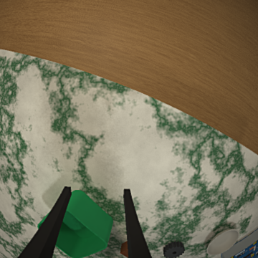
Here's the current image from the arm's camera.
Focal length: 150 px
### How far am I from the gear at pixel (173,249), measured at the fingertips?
263 mm

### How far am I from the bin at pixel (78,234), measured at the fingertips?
238 mm

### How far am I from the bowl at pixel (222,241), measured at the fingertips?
356 mm

